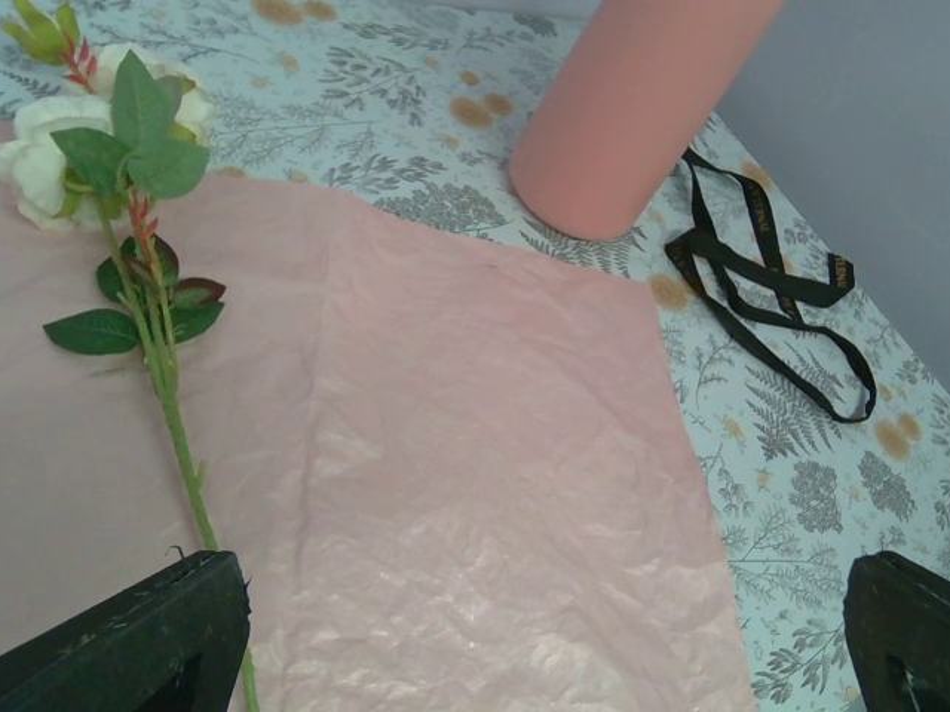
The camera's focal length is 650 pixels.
Could you work out the full three-part move from my fingertips to the white flower at 27,159 in inches? -> Left 10.5 inches; up 1.0 inches; forward 10.3 inches.
Check whether the pink sheet at 456,493 lies right of the TCP. Write 1 for yes and 0 for no. -> 0
How far should I advance the hand so its fingertips are level with the pink sheet at 456,493 in inches? -> 9.0 inches.
